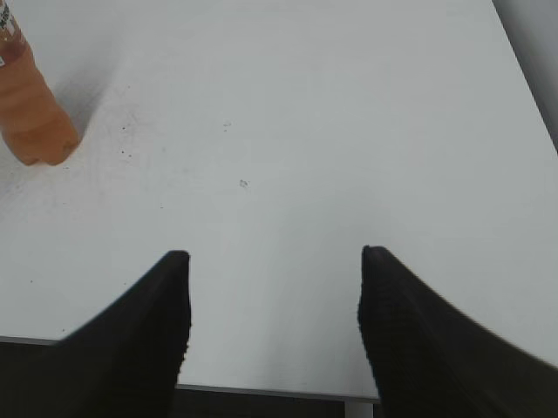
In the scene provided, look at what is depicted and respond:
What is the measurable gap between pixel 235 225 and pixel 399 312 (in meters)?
0.309

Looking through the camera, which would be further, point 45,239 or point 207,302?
point 45,239

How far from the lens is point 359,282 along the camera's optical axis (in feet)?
1.170

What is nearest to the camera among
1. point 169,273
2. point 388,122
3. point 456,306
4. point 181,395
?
point 169,273

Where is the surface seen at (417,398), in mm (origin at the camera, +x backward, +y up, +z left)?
(-79, -38, -25)

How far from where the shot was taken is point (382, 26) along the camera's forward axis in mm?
573

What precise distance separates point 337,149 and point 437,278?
0.162 meters

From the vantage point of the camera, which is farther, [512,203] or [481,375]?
[512,203]

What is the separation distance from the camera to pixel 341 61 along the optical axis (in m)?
0.531

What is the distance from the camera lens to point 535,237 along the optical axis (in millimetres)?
381

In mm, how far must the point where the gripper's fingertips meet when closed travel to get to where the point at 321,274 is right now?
246

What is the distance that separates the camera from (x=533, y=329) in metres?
0.333

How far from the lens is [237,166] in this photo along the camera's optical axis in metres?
0.432

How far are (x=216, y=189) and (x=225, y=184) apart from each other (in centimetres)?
1.0

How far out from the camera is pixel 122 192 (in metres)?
0.412

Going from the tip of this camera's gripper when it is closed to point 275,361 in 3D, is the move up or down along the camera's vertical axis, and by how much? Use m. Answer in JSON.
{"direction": "down", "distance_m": 0.100}

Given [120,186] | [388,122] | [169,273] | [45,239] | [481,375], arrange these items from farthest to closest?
[388,122] > [120,186] > [45,239] > [169,273] > [481,375]

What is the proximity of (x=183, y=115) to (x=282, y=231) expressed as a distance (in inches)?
7.34

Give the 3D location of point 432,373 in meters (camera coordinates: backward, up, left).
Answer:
(-0.071, -0.030, -0.025)

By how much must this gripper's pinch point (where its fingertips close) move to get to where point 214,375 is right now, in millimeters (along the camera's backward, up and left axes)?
(-193, -108, 48)

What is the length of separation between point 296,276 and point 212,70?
289 mm

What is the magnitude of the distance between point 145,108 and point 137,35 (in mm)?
143

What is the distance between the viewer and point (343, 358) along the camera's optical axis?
32.1cm

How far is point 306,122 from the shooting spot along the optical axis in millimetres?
469

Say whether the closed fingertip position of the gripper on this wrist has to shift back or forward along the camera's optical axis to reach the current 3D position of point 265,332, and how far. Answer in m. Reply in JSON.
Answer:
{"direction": "forward", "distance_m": 0.211}

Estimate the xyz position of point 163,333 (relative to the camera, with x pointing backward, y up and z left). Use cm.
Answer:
(-9.4, -3.1, 2.6)

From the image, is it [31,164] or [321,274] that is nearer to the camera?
[321,274]
